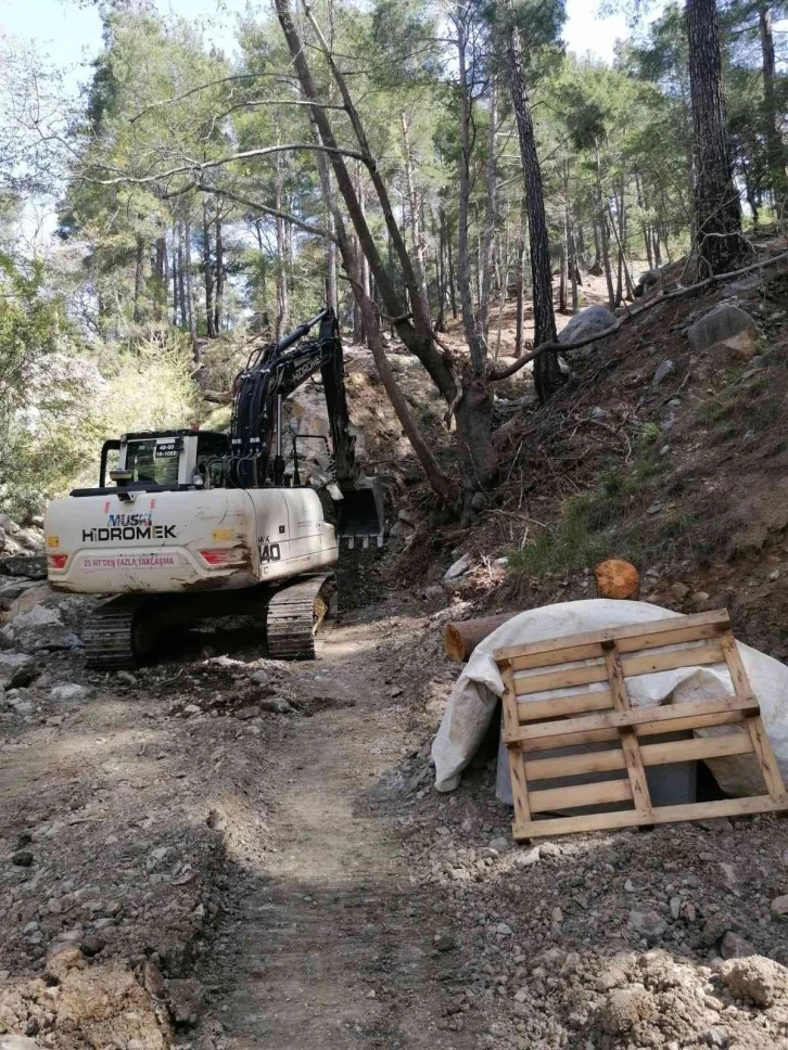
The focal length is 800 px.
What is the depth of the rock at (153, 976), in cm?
280.9
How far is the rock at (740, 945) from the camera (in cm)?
272.9
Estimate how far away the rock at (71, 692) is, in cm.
698.0
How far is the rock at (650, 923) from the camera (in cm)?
291.2
